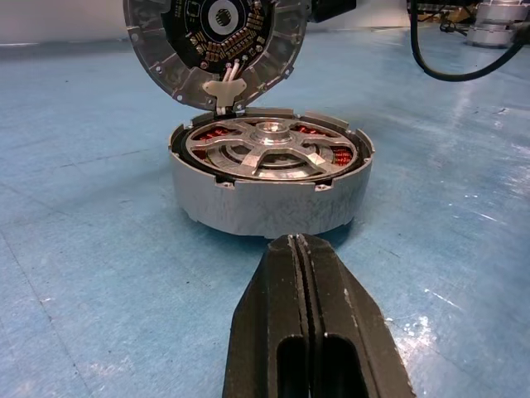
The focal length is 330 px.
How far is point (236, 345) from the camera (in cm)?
6.3
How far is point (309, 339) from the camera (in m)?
0.062
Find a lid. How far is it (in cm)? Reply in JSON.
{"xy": [188, 41], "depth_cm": 16.9}
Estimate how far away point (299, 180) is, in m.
0.129
